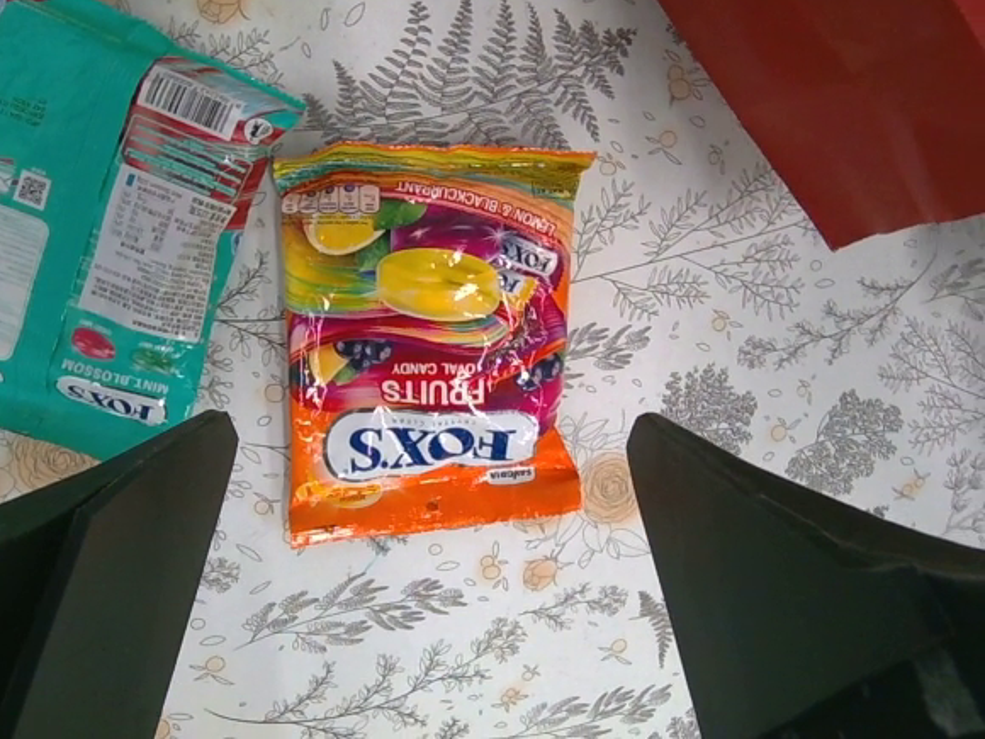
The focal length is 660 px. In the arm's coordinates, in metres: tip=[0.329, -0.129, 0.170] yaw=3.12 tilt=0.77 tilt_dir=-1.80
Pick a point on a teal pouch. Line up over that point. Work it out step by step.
Teal pouch: pixel (89, 162)
Where the gripper would land: (369, 345)
Error right in the image ≈ -0.107 m
Error up in the image ≈ 0.073 m
Image right, in the arm's axes = (cos(yaw), sin(yaw)) = (cos(3.12), sin(3.12)) = (-1.000, 0.022)
Image up, in the arm's axes = (-sin(yaw), cos(yaw)) = (-0.022, -1.000)
Move = error right × image right + error up × image up = -0.107 × (-1.000, 0.022) + 0.073 × (-0.022, -1.000) = (0.105, -0.075) m
Goal = tip + move = (0.329, -0.129) + (0.105, -0.075) = (0.434, -0.204) m
Distance to move = √(0.105² + (-0.075)²) = 0.129 m
Lined up before moving (within 0.02 m)? 0.129 ≥ 0.02, so no
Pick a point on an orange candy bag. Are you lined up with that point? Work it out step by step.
Orange candy bag: pixel (428, 253)
Where the gripper would land: (369, 345)
Error right in the image ≈ 0.024 m
Error up in the image ≈ 0.039 m
Image right, in the arm's axes = (cos(yaw), sin(yaw)) = (cos(3.12), sin(3.12)) = (-1.000, 0.022)
Image up, in the arm's axes = (-sin(yaw), cos(yaw)) = (-0.022, -1.000)
Move = error right × image right + error up × image up = 0.024 × (-1.000, 0.022) + 0.039 × (-0.022, -1.000) = (-0.025, -0.038) m
Goal = tip + move = (0.329, -0.129) + (-0.025, -0.038) = (0.304, -0.167) m
Distance to move = √((-0.025)² + (-0.038)²) = 0.045 m
Lined up (within 0.02 m)? 0.045 ≥ 0.02, so no
